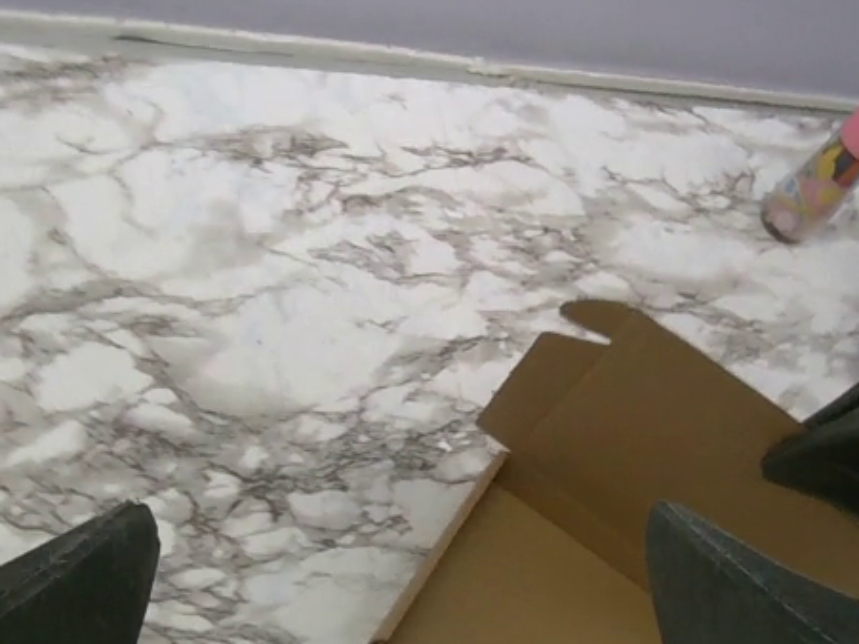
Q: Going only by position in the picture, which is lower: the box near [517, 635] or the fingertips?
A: the box near [517, 635]
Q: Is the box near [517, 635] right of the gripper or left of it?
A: right
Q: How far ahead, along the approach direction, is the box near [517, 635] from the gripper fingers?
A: 11.6 cm
